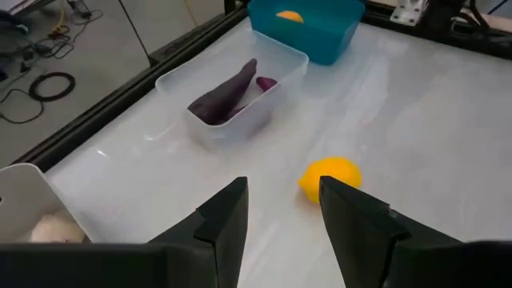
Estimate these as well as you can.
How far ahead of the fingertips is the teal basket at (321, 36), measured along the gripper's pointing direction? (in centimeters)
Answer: To be level with the teal basket at (321, 36), the gripper must still advance 36.0cm.
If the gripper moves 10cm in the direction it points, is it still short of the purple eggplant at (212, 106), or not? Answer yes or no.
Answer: yes
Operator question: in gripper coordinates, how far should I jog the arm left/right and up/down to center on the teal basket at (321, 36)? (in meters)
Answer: To line the gripper up with the teal basket at (321, 36) in its own frame, it should move 0.091m right and 0.080m up.
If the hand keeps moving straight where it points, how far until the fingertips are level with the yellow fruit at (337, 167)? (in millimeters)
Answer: Only counting the approach direction, the yellow fruit at (337, 167) is forward of the fingertip plane by 161mm.
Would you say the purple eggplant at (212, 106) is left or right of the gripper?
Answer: Relative to my fingers, the purple eggplant at (212, 106) is on my left.
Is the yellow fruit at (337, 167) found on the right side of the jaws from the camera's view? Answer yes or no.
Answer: yes
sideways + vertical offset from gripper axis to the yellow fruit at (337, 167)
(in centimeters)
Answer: The alignment correction needed for the yellow fruit at (337, 167) in the gripper's frame is 7.5cm right and 6.3cm down.
